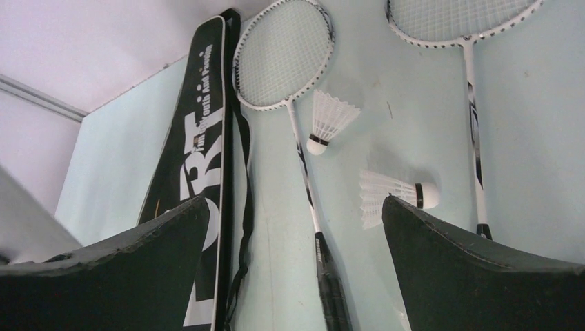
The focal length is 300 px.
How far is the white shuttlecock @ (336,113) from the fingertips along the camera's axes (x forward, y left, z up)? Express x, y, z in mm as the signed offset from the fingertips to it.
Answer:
214, -51, 82
